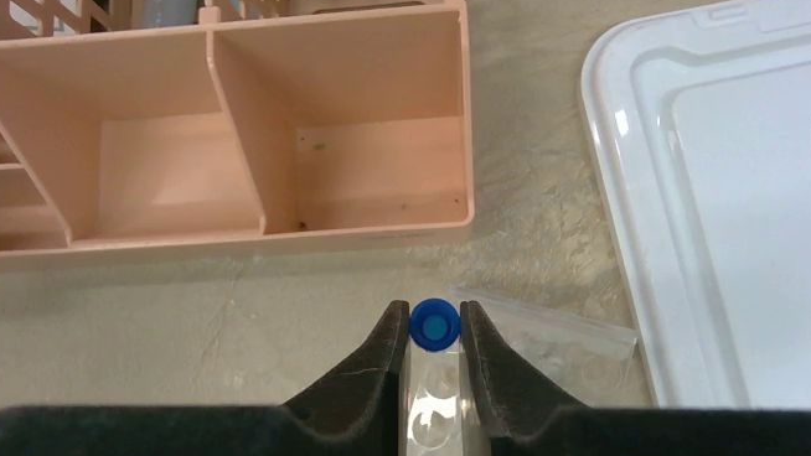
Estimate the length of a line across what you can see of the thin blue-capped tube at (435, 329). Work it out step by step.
Real size ≈ 1.3 cm
Edges: (435, 299), (435, 352)
Size in the image = 352 - 299 = 53 px
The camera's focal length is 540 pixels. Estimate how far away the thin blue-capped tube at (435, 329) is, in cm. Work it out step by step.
Depth = focal length * real size / size in the image = 540 * 1.3 / 53 = 13.2 cm
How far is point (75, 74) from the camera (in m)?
0.194
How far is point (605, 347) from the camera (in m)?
0.237
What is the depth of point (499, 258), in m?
0.248
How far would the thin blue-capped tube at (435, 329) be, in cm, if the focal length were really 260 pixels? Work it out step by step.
Depth = focal length * real size / size in the image = 260 * 1.3 / 53 = 6.4 cm
